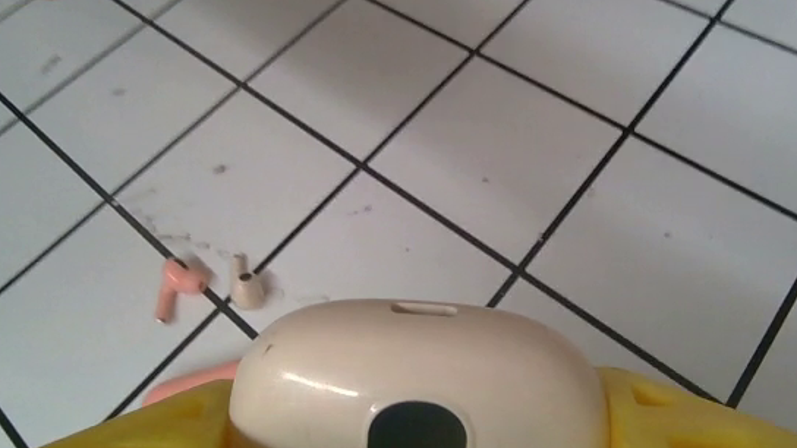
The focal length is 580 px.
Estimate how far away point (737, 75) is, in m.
0.314
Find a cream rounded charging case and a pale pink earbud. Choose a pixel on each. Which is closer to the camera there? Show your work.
Cream rounded charging case: at (391, 419), depth ≈ 7.0 cm
Pale pink earbud: at (180, 280), depth ≈ 27.7 cm
Depths: 7.0 < 27.7
Answer: cream rounded charging case
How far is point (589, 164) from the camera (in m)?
0.294
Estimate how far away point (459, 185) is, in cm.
29.7
